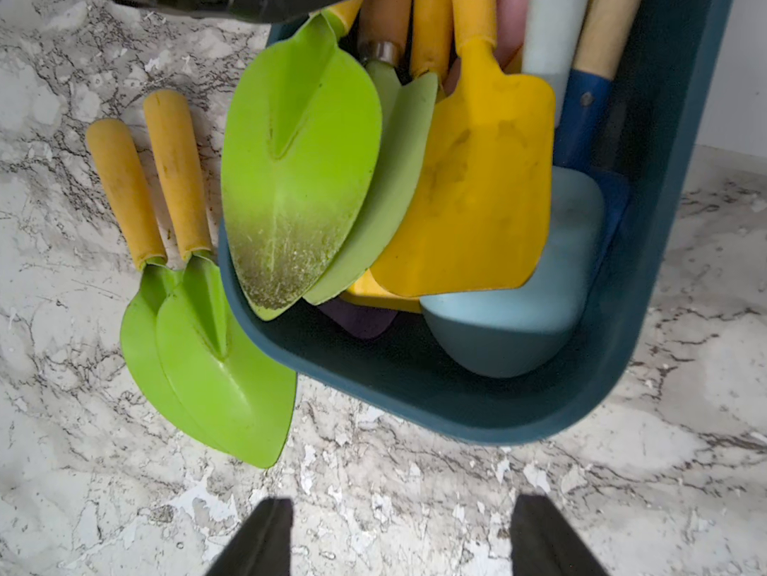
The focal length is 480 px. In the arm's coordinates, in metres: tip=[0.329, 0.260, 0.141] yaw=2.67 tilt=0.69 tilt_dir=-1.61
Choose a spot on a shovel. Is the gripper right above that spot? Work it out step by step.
Shovel: at (299, 161)
Where the gripper would land: (485, 422)
Gap right in the image ≈ -0.046 m
Gap up in the image ≈ 0.090 m
Image right, in the arm's axes = (cos(yaw), sin(yaw)) = (cos(2.67), sin(2.67)) = (-0.891, 0.454)
Image up, in the arm's axes = (-sin(yaw), cos(yaw)) = (-0.454, -0.891)
Move = gap right · image right + gap up · image up = -0.046 · (-0.891, 0.454) + 0.090 · (-0.454, -0.891) = (0.000, -0.101) m
Goal = tip + move = (0.329, 0.260) + (0.000, -0.101) = (0.329, 0.159) m
Distance to move = √(0.000² + (-0.101)²) = 0.101 m
Lined up (within 0.02 m)? 0.101 ≥ 0.02, so no
